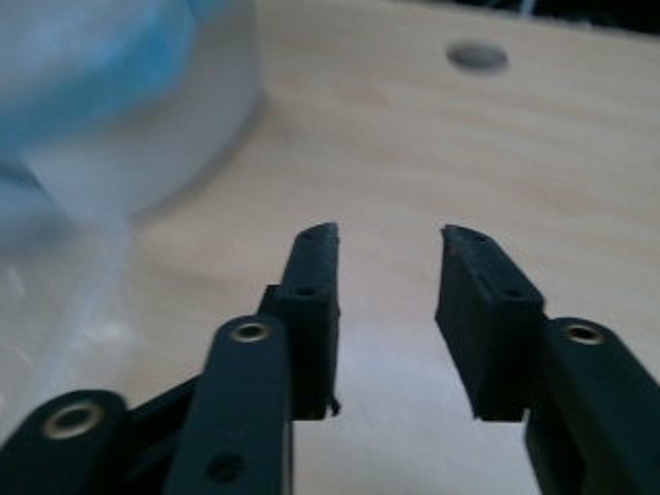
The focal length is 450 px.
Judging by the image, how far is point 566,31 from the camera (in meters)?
0.35

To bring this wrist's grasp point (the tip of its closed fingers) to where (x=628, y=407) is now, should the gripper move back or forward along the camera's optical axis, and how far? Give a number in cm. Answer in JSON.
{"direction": "back", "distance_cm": 5.6}

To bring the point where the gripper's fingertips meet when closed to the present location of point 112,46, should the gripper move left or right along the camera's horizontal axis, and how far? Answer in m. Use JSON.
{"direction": "left", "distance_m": 0.090}

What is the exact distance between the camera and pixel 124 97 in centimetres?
17.7

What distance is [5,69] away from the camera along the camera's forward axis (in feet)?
0.53

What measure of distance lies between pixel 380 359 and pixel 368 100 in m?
0.18

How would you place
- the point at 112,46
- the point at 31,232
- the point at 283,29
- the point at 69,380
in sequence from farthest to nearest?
1. the point at 283,29
2. the point at 31,232
3. the point at 69,380
4. the point at 112,46

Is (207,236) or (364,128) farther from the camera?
(364,128)

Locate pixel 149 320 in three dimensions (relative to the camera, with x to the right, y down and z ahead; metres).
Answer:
(-0.077, 0.032, 0.196)

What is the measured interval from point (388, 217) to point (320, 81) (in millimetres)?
133

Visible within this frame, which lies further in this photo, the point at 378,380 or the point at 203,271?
the point at 203,271

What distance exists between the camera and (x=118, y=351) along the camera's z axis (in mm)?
188

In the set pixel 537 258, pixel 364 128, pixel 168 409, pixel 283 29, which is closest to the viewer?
pixel 168 409

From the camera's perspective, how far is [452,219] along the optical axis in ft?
0.74

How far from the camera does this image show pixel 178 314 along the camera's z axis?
0.648 feet

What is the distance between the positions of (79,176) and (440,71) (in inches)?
9.41

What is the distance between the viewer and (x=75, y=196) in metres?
0.22

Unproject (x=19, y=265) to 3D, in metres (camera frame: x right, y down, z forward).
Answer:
(-0.146, 0.008, 0.218)

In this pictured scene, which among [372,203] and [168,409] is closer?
[168,409]

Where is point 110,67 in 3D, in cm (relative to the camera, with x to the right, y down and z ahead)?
(-7.8, -6.5, 16.4)

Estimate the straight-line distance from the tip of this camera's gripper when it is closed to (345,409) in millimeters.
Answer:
78

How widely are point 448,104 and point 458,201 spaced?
0.295ft

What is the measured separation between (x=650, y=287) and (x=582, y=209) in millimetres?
51

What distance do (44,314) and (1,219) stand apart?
73 mm

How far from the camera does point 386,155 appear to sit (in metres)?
0.26

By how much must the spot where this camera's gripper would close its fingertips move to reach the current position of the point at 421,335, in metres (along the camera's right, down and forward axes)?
(0.024, 0.028, 0.074)

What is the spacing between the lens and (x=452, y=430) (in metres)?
0.16
